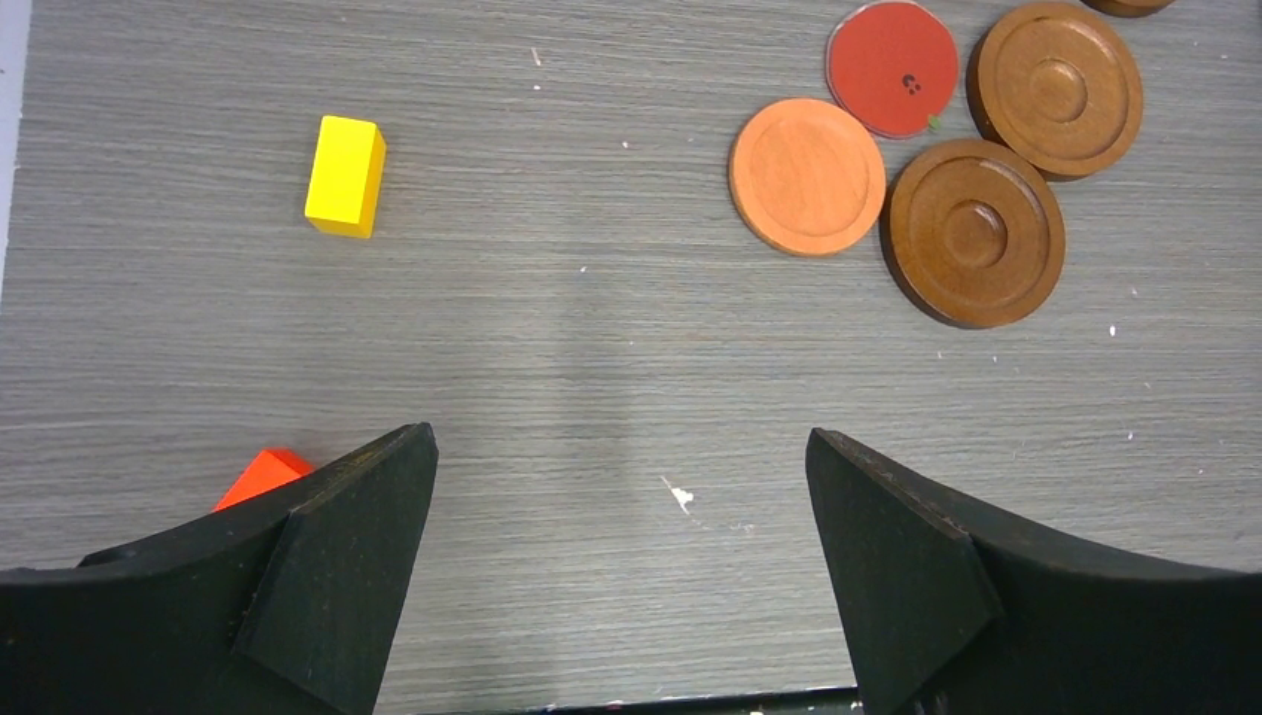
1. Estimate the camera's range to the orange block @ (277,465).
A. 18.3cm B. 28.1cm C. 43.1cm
B. 28.1cm
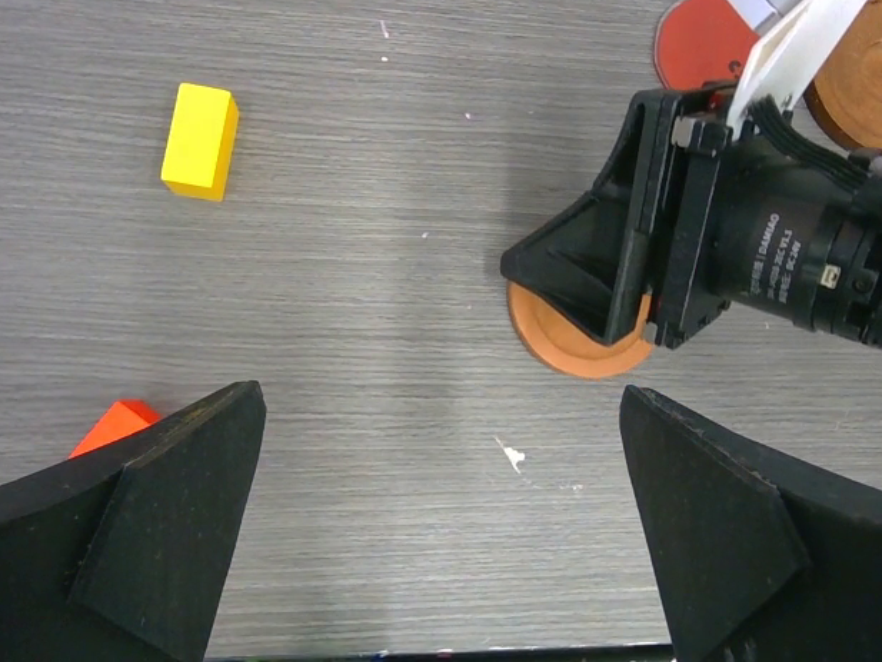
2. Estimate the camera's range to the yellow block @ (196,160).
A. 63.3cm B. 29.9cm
B. 29.9cm
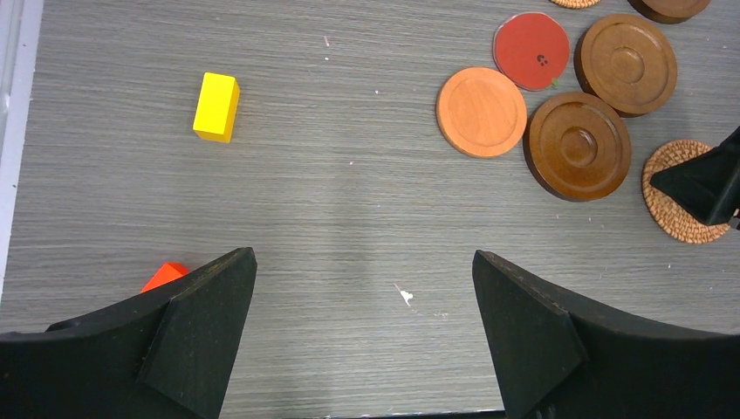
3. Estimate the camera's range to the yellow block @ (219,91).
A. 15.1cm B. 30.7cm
B. 30.7cm
